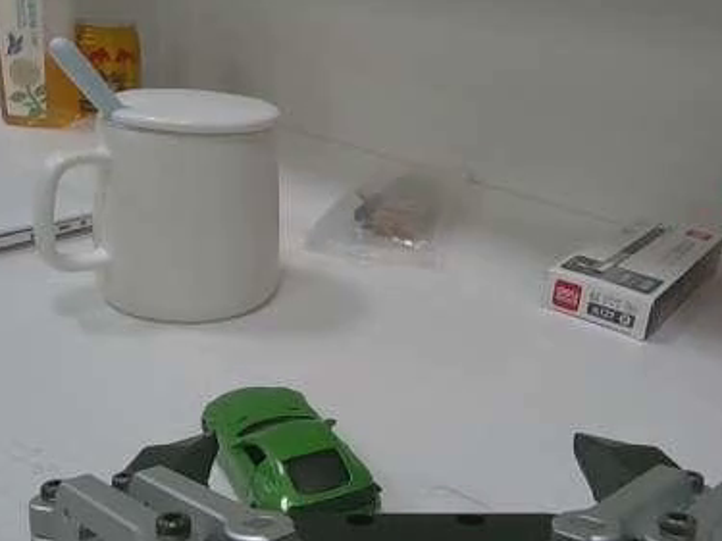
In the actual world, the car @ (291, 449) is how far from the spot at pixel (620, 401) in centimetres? 16.1
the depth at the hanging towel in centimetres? No hanging towel in view.
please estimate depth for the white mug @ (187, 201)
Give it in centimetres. 33.6
